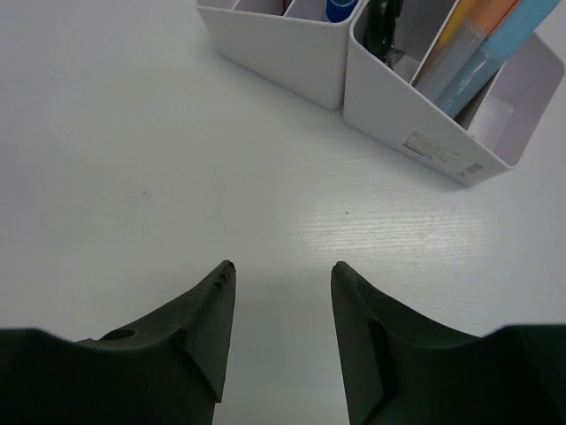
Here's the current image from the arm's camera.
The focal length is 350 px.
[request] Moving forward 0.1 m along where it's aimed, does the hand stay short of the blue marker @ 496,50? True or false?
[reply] true
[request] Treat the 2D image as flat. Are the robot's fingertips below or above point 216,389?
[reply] above
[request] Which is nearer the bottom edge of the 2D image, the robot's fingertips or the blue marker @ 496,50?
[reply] the robot's fingertips
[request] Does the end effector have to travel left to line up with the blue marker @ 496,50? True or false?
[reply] false
